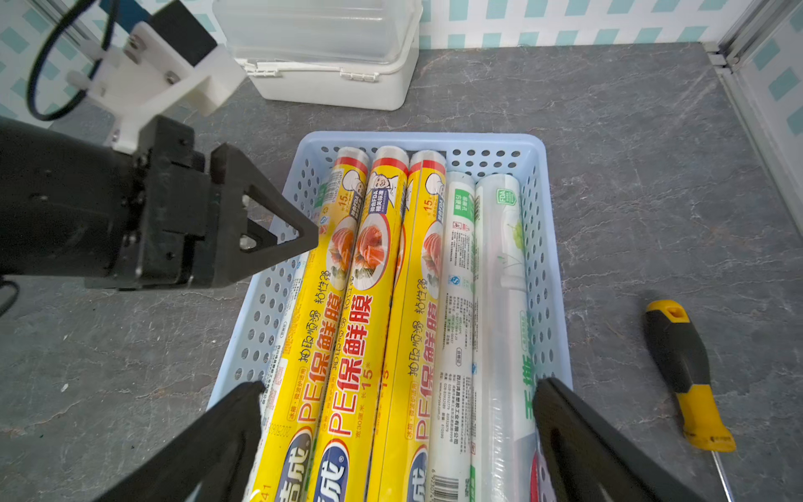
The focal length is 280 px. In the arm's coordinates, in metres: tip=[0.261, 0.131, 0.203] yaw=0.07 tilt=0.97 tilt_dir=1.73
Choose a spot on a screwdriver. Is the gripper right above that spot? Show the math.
Screwdriver: pixel (682, 360)
Where the gripper would land: (417, 407)
Offset right in the picture ≈ 0.219 m
Offset up in the picture ≈ 0.035 m
Picture right, in the arm's axes = (cos(yaw), sin(yaw)) = (cos(0.07), sin(0.07)) = (0.998, 0.070)
Picture up, in the arm's axes = (-sin(yaw), cos(yaw)) = (-0.070, 0.998)
Move = offset right × picture right + offset up × picture up = 0.219 × (0.998, 0.070) + 0.035 × (-0.070, 0.998) = (0.216, 0.050) m
Target = tip + move = (0.261, 0.131) + (0.216, 0.050) = (0.477, 0.181) m
Distance to move = √(0.216² + 0.050²) = 0.222 m
Lined up (within 0.02 m)? 0.222 ≥ 0.02, so no
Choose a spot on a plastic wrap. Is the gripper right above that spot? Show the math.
Plastic wrap: pixel (369, 270)
Where the gripper would land: (417, 407)
Offset right in the picture ≈ -0.037 m
Offset up in the picture ≈ 0.097 m
Picture right, in the arm's axes = (cos(yaw), sin(yaw)) = (cos(0.07), sin(0.07)) = (0.998, 0.070)
Picture up, in the arm's axes = (-sin(yaw), cos(yaw)) = (-0.070, 0.998)
Move = offset right × picture right + offset up × picture up = -0.037 × (0.998, 0.070) + 0.097 × (-0.070, 0.998) = (-0.044, 0.094) m
Target = tip + move = (0.261, 0.131) + (-0.044, 0.094) = (0.217, 0.225) m
Distance to move = √((-0.044)² + 0.094²) = 0.104 m
Lined up (within 0.02 m)? 0.104 ≥ 0.02, so no
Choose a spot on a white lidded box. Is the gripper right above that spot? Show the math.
White lidded box: pixel (330, 65)
Where the gripper would land: (417, 407)
Offset right in the picture ≈ -0.108 m
Offset up in the picture ≈ 0.388 m
Picture right, in the arm's axes = (cos(yaw), sin(yaw)) = (cos(0.07), sin(0.07)) = (0.998, 0.070)
Picture up, in the arm's axes = (-sin(yaw), cos(yaw)) = (-0.070, 0.998)
Move = offset right × picture right + offset up × picture up = -0.108 × (0.998, 0.070) + 0.388 × (-0.070, 0.998) = (-0.135, 0.380) m
Target = tip + move = (0.261, 0.131) + (-0.135, 0.380) = (0.126, 0.511) m
Distance to move = √((-0.135)² + 0.380²) = 0.403 m
Lined up (within 0.02 m)? 0.403 ≥ 0.02, so no
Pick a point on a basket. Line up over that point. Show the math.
Basket: pixel (425, 139)
Where the gripper would land: (417, 407)
Offset right in the picture ≈ 0.017 m
Offset up in the picture ≈ 0.235 m
Picture right, in the arm's axes = (cos(yaw), sin(yaw)) = (cos(0.07), sin(0.07)) = (0.998, 0.070)
Picture up, in the arm's axes = (-sin(yaw), cos(yaw)) = (-0.070, 0.998)
Move = offset right × picture right + offset up × picture up = 0.017 × (0.998, 0.070) + 0.235 × (-0.070, 0.998) = (0.001, 0.236) m
Target = tip + move = (0.261, 0.131) + (0.001, 0.236) = (0.262, 0.367) m
Distance to move = √(0.001² + 0.236²) = 0.236 m
Lined up to begin with (within 0.02 m)? 0.236 ≥ 0.02, so no
